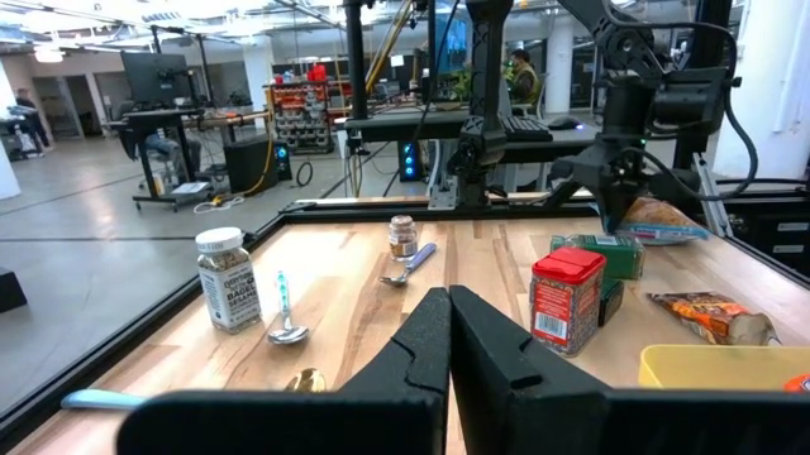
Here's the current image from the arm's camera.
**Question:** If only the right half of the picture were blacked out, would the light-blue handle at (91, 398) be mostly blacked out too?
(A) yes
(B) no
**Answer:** (B)

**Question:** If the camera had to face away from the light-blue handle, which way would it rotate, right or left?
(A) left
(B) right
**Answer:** (B)

